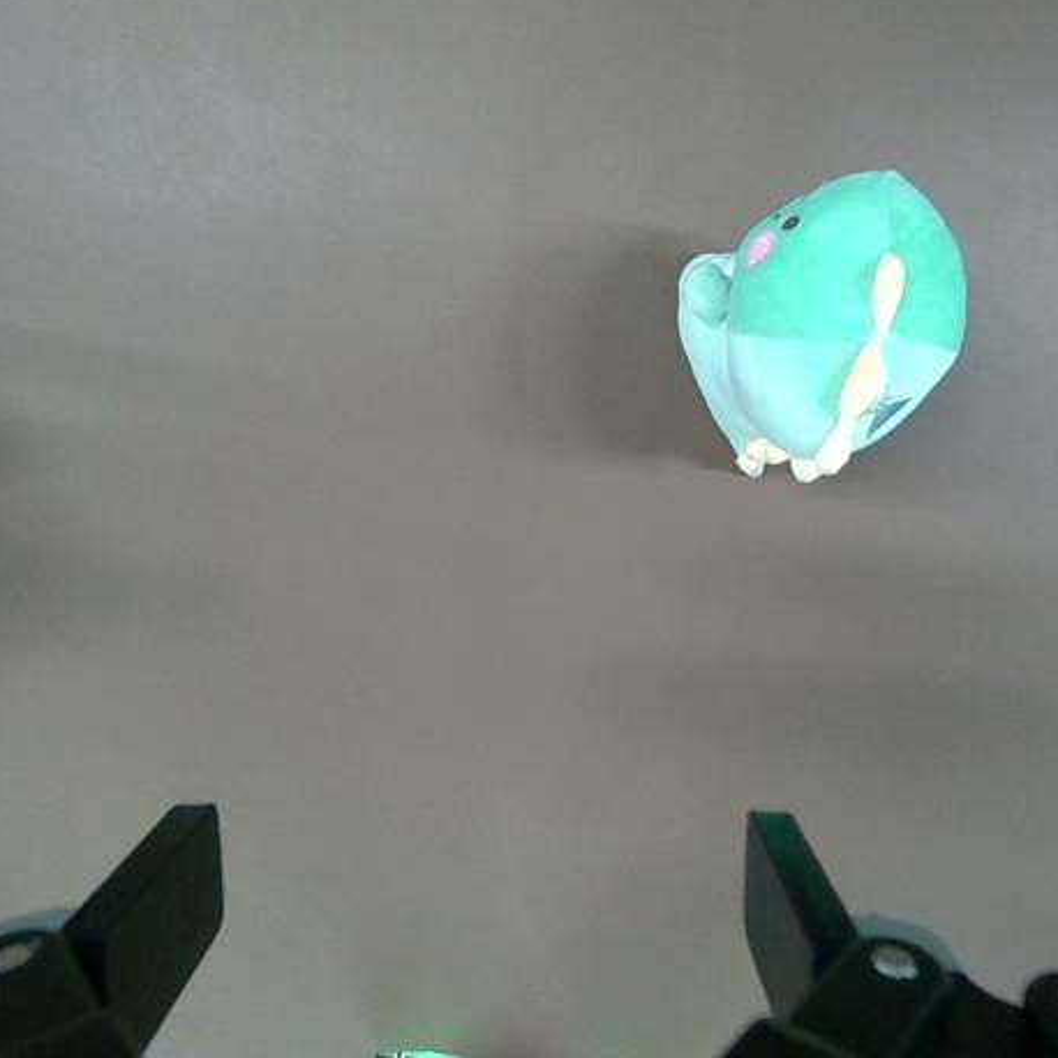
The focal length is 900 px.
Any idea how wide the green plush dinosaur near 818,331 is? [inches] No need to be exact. 4in.
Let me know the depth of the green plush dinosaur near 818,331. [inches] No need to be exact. 15in.
